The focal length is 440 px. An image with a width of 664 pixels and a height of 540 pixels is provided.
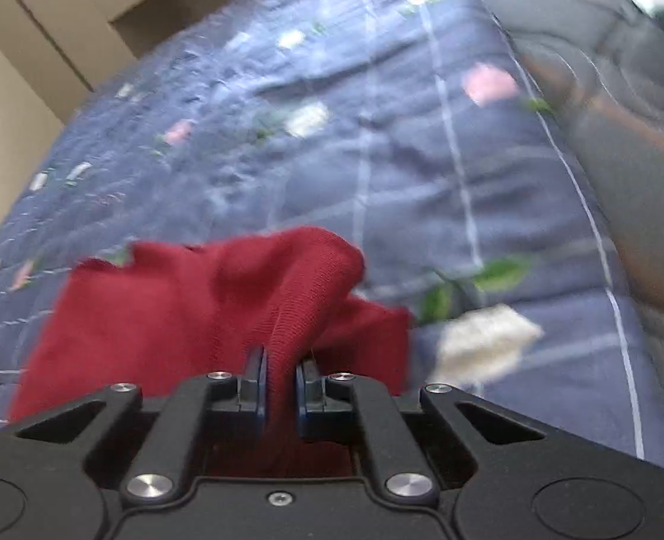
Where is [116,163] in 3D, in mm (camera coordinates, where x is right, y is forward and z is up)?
(-322, 597, 160)

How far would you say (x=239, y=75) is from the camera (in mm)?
562

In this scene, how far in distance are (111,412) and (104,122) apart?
879 millimetres

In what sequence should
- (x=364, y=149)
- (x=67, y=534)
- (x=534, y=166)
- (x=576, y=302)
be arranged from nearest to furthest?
(x=67, y=534) < (x=576, y=302) < (x=534, y=166) < (x=364, y=149)

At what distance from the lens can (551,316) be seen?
190 millimetres

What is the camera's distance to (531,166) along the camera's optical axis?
0.788 feet

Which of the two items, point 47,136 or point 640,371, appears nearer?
point 640,371

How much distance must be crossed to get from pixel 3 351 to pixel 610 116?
0.667 metres

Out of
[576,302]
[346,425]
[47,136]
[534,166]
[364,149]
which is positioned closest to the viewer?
[346,425]

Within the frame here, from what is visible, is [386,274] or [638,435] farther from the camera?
[386,274]

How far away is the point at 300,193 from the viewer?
0.326 m

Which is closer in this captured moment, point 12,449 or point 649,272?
point 12,449

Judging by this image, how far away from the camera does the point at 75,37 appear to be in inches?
54.13

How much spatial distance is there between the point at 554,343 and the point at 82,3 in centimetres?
183.4

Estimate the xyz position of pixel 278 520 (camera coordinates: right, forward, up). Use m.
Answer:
(-0.006, 0.051, -0.033)

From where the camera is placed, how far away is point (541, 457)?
6.2cm

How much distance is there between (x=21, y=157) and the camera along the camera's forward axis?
4.881ft

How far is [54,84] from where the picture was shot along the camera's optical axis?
60.74 inches

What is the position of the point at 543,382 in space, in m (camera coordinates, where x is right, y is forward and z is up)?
(0.092, 0.172, -0.049)

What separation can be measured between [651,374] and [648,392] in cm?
1.1

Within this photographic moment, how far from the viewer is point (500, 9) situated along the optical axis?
45.5 cm

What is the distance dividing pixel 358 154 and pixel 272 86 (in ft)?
0.647

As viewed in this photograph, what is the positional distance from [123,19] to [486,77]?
1692 millimetres
